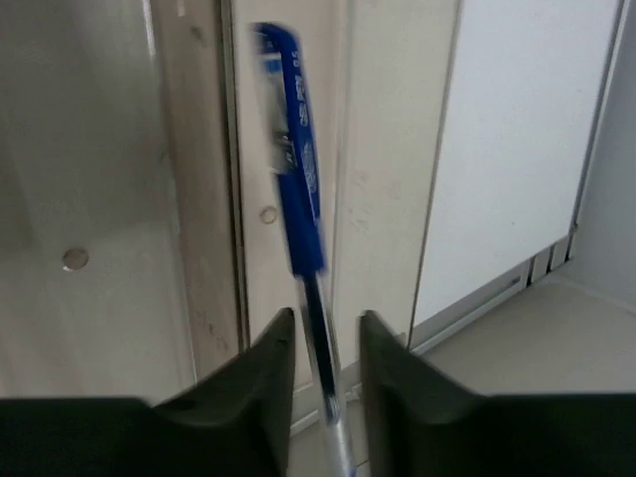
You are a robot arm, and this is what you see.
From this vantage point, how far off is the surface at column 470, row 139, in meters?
0.262
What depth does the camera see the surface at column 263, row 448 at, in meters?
0.074
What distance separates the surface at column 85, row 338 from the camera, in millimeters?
180
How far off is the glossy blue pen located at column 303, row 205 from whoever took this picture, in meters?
0.112
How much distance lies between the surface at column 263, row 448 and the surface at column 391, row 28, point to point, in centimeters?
18.7
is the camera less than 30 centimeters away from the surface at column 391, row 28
yes
